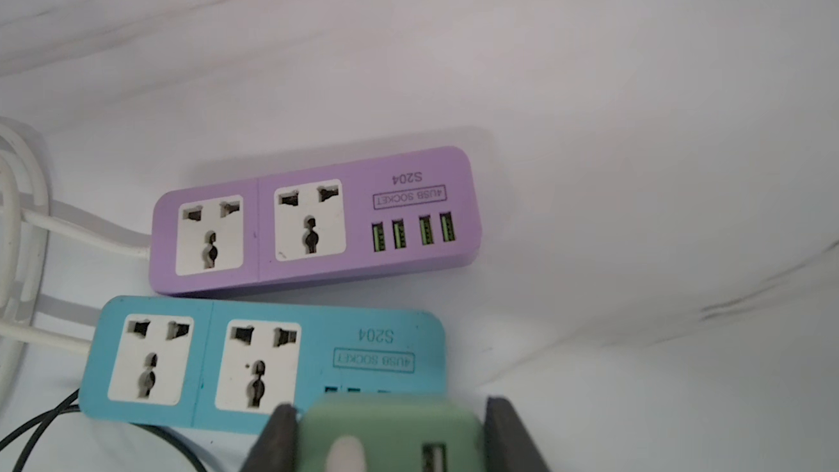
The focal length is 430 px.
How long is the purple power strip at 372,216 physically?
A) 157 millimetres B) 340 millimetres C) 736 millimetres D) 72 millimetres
A) 157 millimetres
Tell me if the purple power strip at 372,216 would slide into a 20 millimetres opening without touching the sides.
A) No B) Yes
A) No
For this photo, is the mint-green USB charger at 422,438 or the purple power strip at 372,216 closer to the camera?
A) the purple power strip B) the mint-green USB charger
B) the mint-green USB charger
